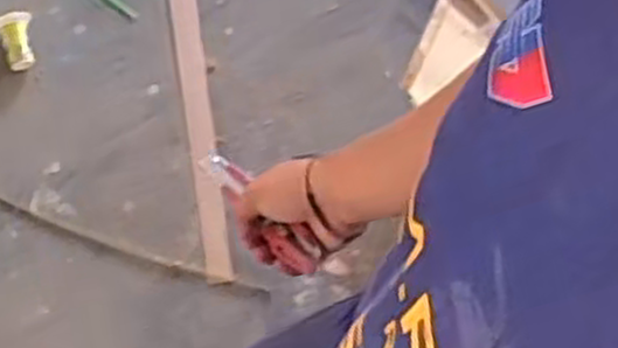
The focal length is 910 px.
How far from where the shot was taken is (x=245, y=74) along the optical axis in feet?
5.16

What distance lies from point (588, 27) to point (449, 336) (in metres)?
0.12

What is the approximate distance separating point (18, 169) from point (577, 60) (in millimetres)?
1289

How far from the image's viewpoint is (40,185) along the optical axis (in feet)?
4.73

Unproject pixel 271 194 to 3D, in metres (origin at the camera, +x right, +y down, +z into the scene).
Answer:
(-0.030, 0.016, 0.711)

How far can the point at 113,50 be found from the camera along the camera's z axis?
1555 mm

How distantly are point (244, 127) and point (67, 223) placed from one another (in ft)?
1.10

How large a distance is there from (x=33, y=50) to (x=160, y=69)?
22.2 cm

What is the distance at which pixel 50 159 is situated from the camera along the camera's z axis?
145.8 centimetres

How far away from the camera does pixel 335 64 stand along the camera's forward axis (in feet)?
5.19

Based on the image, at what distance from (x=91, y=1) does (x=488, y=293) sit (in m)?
1.39

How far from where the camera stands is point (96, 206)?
145.6 cm

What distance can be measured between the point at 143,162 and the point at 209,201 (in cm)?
15.6

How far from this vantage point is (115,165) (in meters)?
1.48

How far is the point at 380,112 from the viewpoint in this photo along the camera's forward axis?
155.1cm

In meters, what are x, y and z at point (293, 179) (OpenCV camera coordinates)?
(-0.013, 0.004, 0.705)

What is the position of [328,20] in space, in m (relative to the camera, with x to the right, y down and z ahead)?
(0.032, -0.270, 1.624)

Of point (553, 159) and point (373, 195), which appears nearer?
point (553, 159)

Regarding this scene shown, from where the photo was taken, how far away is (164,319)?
1387mm
